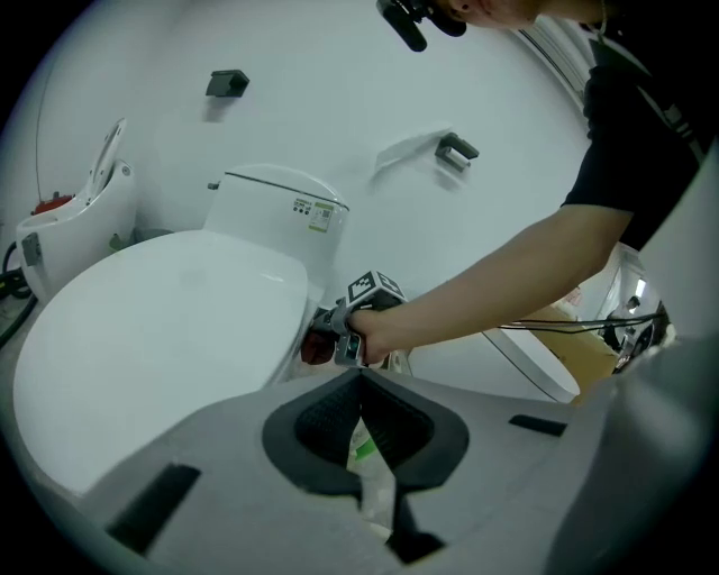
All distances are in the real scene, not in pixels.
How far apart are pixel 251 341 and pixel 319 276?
30.0cm

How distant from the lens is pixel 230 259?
24.9cm

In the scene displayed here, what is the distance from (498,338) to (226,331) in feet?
2.111

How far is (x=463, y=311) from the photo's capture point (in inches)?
6.88

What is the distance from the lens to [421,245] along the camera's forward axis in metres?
0.812

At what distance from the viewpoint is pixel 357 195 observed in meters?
0.697

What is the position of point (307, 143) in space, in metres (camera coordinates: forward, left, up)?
(0.582, 0.223, 0.622)

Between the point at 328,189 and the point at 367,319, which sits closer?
the point at 367,319

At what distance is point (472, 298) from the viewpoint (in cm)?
17.0

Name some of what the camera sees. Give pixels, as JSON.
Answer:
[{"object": "toilet", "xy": [157, 327]}]

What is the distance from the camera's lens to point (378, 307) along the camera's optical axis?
26.3 centimetres

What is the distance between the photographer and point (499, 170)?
0.659 m

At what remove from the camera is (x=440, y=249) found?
82.8 cm

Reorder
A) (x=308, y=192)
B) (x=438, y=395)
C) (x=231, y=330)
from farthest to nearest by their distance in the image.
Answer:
1. (x=308, y=192)
2. (x=231, y=330)
3. (x=438, y=395)

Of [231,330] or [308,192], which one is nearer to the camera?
[231,330]

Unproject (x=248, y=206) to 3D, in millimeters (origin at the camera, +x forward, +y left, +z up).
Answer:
(384, 297, 220)

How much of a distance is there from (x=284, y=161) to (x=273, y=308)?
73.5cm

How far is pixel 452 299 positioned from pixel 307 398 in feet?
0.589
